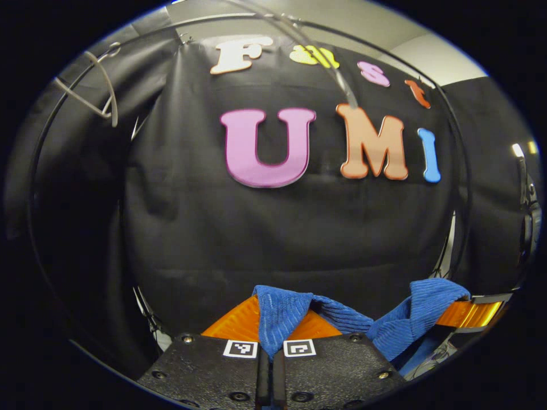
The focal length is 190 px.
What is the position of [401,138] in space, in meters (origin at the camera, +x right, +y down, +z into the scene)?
(0.507, -0.300, 0.546)

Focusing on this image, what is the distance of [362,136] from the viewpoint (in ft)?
1.721

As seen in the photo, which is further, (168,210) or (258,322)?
(168,210)

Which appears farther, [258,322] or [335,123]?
[335,123]

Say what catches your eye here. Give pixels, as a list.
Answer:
- rail [437, 91]

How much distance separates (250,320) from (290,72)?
77.6 cm

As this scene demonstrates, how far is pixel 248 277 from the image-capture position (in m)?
0.517

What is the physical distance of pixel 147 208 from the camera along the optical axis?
0.460 m

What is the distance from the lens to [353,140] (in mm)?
522

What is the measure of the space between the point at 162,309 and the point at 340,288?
25.67 inches

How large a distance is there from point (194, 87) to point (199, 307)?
34.44 inches

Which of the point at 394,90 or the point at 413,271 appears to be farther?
the point at 394,90

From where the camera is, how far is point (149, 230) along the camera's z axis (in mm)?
459

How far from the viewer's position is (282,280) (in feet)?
1.738

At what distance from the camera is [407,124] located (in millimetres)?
560

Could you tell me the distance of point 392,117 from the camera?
0.544 meters

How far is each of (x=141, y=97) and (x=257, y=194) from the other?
55.4 centimetres

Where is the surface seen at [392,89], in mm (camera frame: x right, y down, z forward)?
(584, -643, 568)
